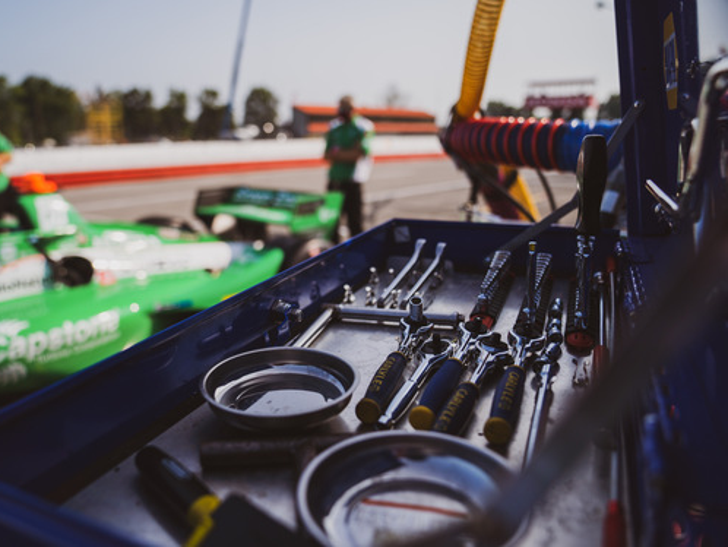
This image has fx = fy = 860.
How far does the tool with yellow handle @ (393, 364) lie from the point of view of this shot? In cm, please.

84.3cm

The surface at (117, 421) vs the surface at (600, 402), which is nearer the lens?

the surface at (600, 402)

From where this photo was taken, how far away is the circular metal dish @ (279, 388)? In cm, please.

85.0cm

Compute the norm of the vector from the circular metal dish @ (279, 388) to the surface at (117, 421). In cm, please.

16.3cm

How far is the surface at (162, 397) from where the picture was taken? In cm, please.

81.3cm

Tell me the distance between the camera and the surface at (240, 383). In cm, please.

84.7cm

